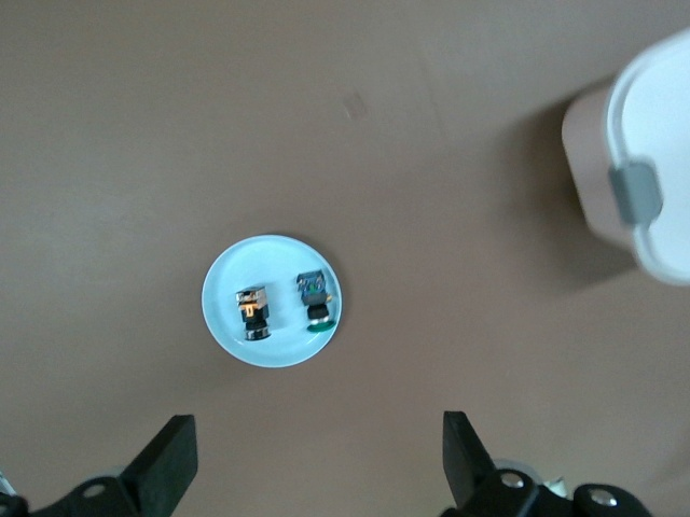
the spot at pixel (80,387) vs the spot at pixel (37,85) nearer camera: The spot at pixel (37,85).
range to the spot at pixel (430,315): 58.9 centimeters.
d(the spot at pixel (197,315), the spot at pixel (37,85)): 33.9 centimeters.
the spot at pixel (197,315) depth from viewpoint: 57.5 centimeters.
